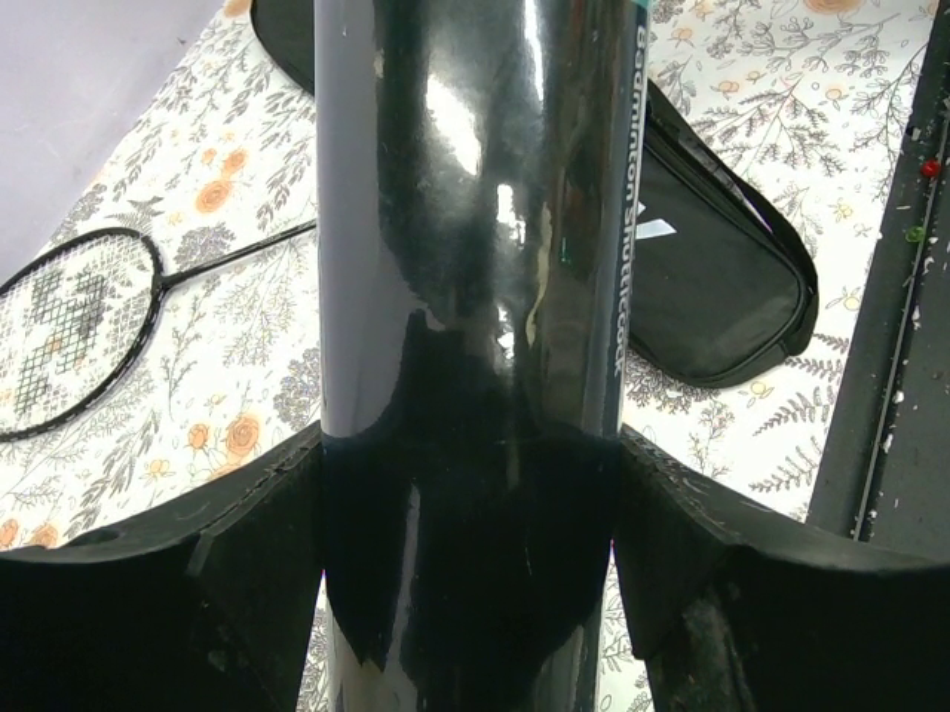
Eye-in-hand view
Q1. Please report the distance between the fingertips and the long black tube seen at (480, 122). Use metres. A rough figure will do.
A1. 0.08 m

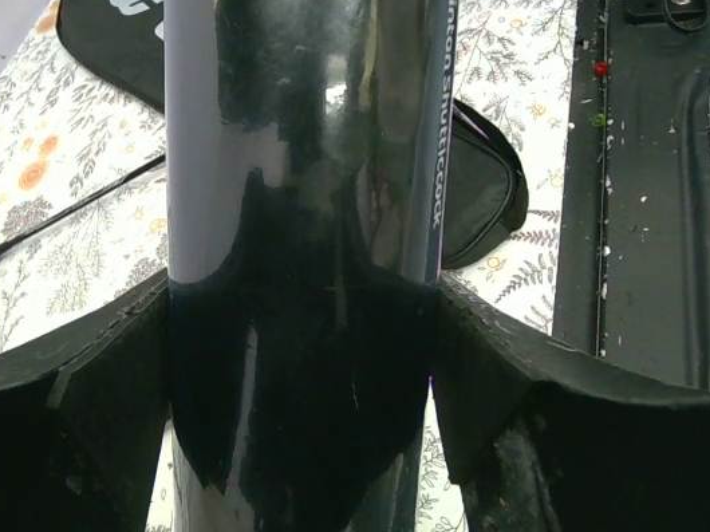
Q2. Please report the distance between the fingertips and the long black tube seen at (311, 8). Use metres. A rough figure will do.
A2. 0.08 m

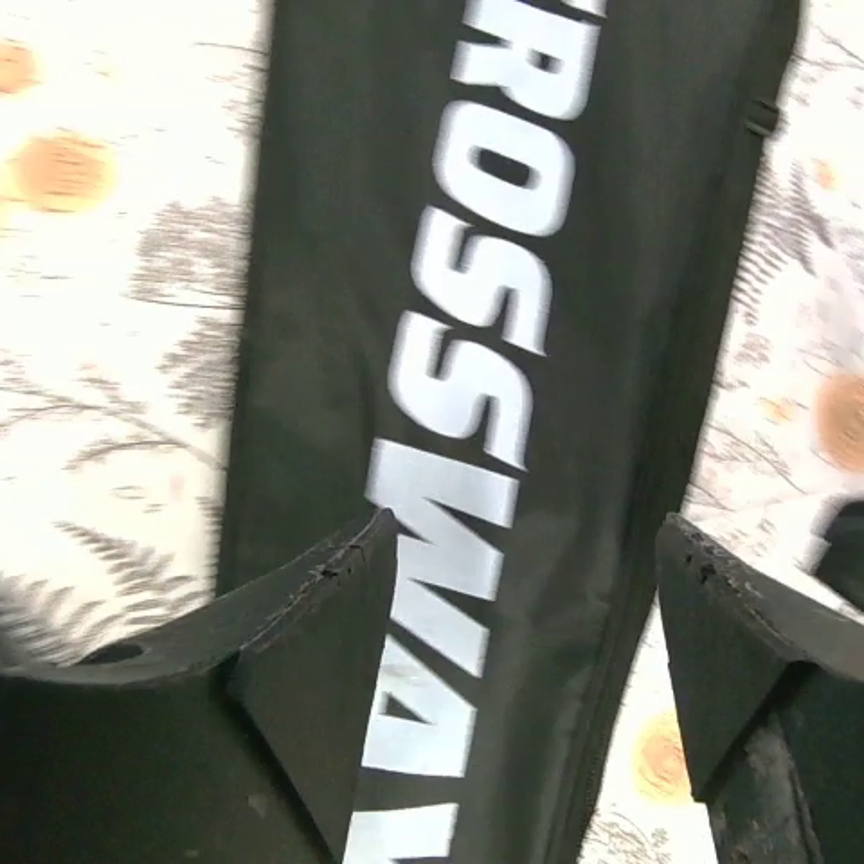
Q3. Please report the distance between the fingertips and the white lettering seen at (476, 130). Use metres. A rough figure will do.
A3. 0.19 m

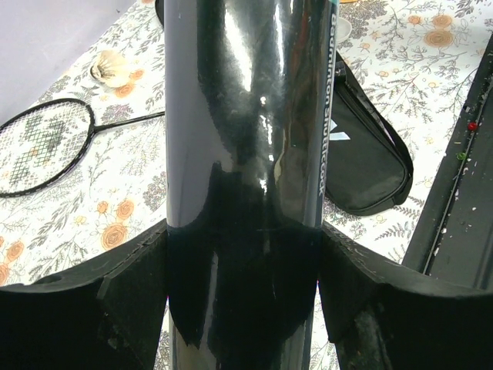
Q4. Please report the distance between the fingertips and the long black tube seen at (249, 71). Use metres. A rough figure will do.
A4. 0.08 m

